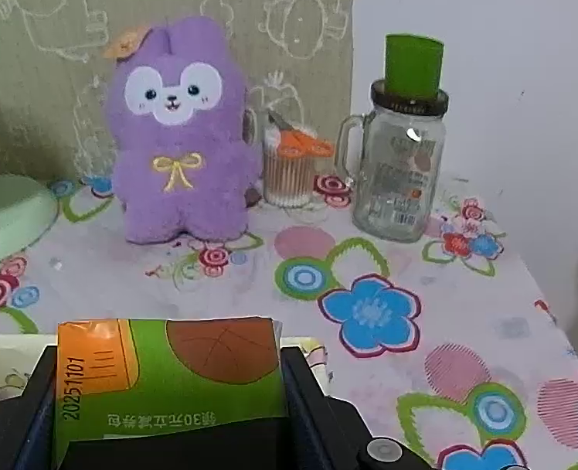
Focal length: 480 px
Prompt: Determine whether the point at (57, 393) is positioned farther from the camera than the point at (535, 164). (Y/N)
Response: N

Prompt: Of the point at (496, 117) and the point at (174, 307), which is a longer way from the camera? Reply in plain English.
Response: The point at (496, 117), by depth.

Prompt: Guess how far the point at (378, 208) is from the lens. Answer in cm. Reply in plain English.
Response: It's roughly 43.6 centimeters from the lens.

Prompt: At what distance from the camera does the point at (338, 71) appear in cm? Reply in plain English.
Response: It's roughly 49.9 centimeters from the lens.

Prompt: Depth of the point at (249, 224) from the viewer in cm? Reply in plain English.
Response: Approximately 46.5 centimeters.

Prompt: What distance is there between the point at (535, 164) and the point at (378, 208) in cm? Reply in plain English.
Response: Straight line: 30.4 centimeters.

